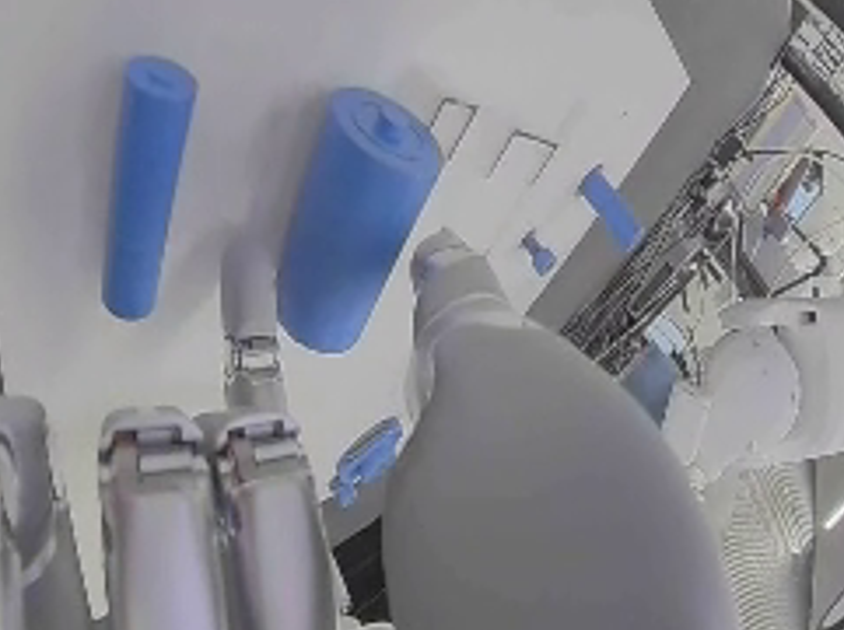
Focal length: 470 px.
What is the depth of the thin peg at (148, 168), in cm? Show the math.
Actual size ~ 5.2 cm
Opposite edges: (130, 320), (162, 60)
Apparent size = sqrt((162 - 130)**2 + (320 - 60)**2) = 262 px
Distance from the camera = focal length * actual size / apparent size = 470 * 5.2 / 262 = 9.3 cm
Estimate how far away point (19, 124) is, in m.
0.076
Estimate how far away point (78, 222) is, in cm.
10.0
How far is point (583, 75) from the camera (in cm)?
18.8
